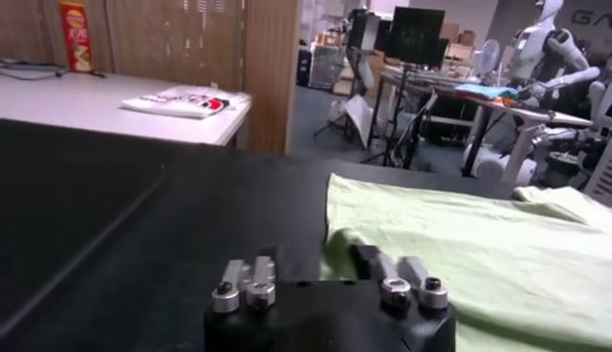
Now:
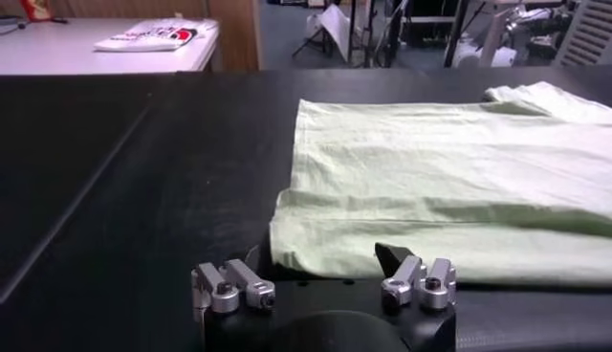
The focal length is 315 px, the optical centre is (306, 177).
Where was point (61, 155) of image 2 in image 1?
[24, 235]
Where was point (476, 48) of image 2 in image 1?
[499, 155]
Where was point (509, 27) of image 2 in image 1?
[534, 140]
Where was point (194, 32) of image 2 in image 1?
[226, 103]
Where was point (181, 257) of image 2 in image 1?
out of view
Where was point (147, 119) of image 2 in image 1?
[151, 198]
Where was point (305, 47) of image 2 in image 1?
[327, 128]
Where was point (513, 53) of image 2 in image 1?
[534, 164]
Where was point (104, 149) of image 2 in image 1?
[84, 234]
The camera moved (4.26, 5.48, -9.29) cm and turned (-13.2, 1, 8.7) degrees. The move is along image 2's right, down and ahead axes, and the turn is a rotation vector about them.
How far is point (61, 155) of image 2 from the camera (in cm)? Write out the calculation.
Match in image 1: (24, 235)
Lens distortion: small
Without the rotation = (24, 235) rotated by (13.2, -1, -8.7) degrees = (29, 204)
Disparity in y = 204 - 155 = 49 px
Pixels from centre = 204 - 177 = 27 px
Depth = (focal length * move down - pixels from centre * move ahead) / disparity = (315 * 5.48 - 27 * (-9.29)) / 49 = (1726.2 - (-250.83)) / 49 = 1977.03 / 49 = 40.3 cm
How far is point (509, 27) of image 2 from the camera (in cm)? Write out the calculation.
Match in image 1: (534, 140)
Lens distortion: small
Without the rotation = (534, 140) rotated by (13.2, -1, -8.7) degrees = (527, 28)
Disparity in x = 527 - 509 = 18 px
Pixels from centre = 527 - 306 = 221 px
Depth = (focal length * move right - pixels from centre * move ahead) / disparity = (315 * 4.26 - 221 * (-9.29)) / 18 = (1341.9 - (-2053.09)) / 18 = 3394.99 / 18 = 188.6 cm
